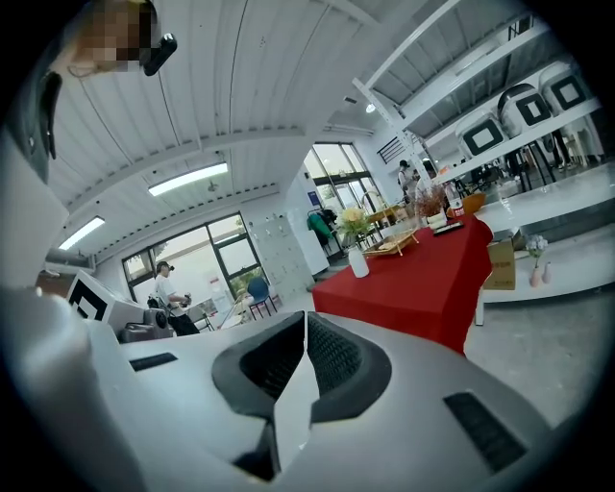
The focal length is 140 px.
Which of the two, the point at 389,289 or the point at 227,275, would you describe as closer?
the point at 389,289

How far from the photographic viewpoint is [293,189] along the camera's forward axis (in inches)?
154.57

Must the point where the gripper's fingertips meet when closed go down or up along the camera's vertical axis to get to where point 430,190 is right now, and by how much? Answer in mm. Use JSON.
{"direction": "up", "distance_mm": 334}

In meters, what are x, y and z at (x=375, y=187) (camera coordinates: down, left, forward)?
(-2.376, -2.897, 5.752)

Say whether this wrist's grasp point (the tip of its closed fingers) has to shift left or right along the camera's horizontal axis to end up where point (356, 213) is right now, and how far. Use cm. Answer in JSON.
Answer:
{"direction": "right", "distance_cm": 18.4}

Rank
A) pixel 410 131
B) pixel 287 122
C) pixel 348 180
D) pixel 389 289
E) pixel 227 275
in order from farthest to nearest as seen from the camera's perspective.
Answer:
pixel 348 180 > pixel 227 275 > pixel 287 122 > pixel 410 131 > pixel 389 289

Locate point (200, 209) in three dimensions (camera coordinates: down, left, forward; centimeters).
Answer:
(-78.8, 250.6, 289.7)

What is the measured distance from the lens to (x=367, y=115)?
4.603 meters

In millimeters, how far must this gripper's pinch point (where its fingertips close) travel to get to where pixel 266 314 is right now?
3004

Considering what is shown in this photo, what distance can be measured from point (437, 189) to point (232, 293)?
3.872 m

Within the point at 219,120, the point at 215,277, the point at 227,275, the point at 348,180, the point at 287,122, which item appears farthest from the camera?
the point at 348,180

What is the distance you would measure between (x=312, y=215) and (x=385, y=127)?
5.136m

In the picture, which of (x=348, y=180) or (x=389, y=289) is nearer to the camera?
(x=389, y=289)

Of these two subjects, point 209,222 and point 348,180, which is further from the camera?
point 348,180

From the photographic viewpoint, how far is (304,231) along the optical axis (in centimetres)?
361.1

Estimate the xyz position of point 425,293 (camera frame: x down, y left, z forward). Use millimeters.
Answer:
(113, -260, 263)

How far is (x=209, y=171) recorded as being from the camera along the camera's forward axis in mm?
1702

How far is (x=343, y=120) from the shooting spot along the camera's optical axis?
4614mm

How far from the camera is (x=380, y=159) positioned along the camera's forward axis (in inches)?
212.39

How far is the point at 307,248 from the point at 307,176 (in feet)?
7.597

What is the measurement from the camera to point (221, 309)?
2.502m

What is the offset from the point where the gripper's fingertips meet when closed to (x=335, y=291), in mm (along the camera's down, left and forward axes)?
(137, -115, 438)

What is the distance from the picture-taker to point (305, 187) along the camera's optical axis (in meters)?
4.071

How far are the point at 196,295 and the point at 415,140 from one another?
8.042 meters

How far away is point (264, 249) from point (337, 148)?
5204 mm

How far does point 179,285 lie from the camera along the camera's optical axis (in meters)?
2.621

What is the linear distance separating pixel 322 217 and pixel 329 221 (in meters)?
0.203
